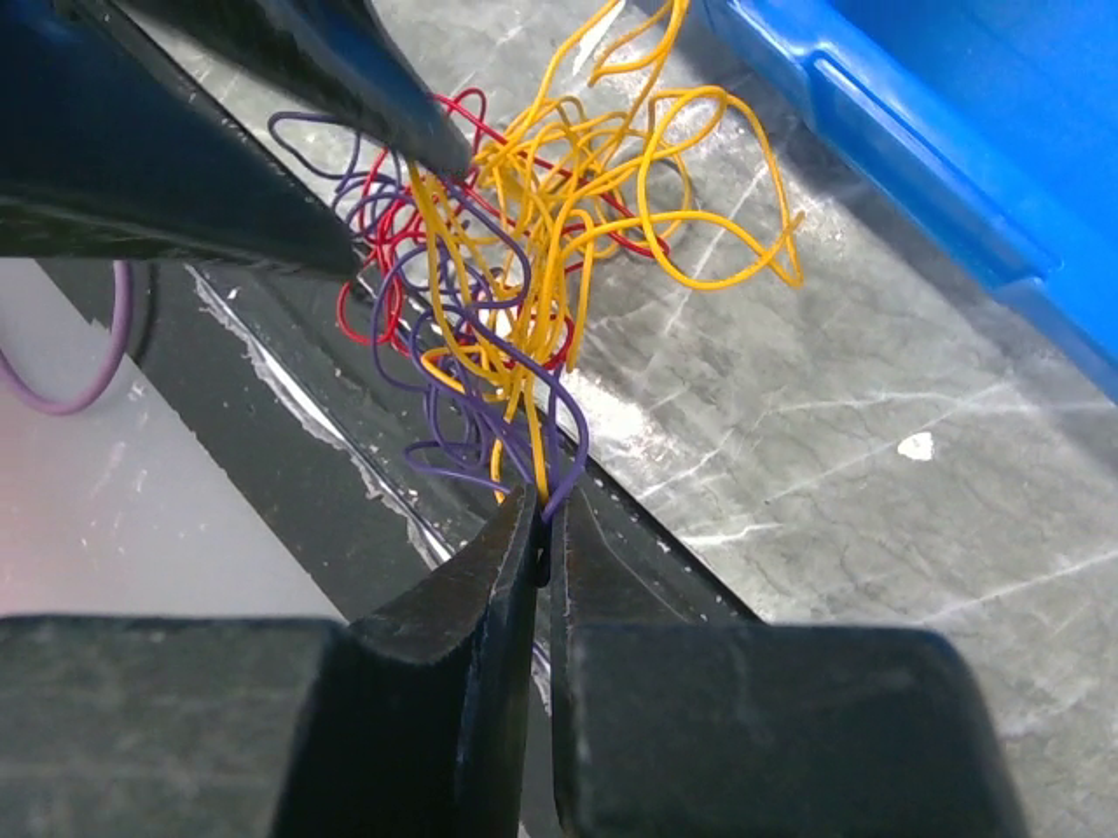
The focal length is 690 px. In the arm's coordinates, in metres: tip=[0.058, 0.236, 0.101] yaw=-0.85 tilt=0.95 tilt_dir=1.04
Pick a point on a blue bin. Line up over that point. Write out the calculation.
Blue bin: pixel (1000, 68)
Going straight down, the gripper lands at: (668, 472)
Gap right in the image ≈ 0.099 m
Gap up in the image ≈ 0.120 m
Image right, in the arm's axes = (cos(yaw), sin(yaw)) = (cos(-0.85), sin(-0.85)) = (0.660, -0.751)
Image up, in the arm's axes = (-sin(yaw), cos(yaw)) = (0.751, 0.660)
Move = gap right · image right + gap up · image up = 0.099 · (0.660, -0.751) + 0.120 · (0.751, 0.660) = (0.155, 0.005) m
New position = tip + move = (0.058, 0.236) + (0.155, 0.005) = (0.213, 0.241) m
Length of the move = √(0.155² + 0.005²) = 0.155 m
Lined up to begin with (within 0.02 m)? 0.155 ≥ 0.02, so no
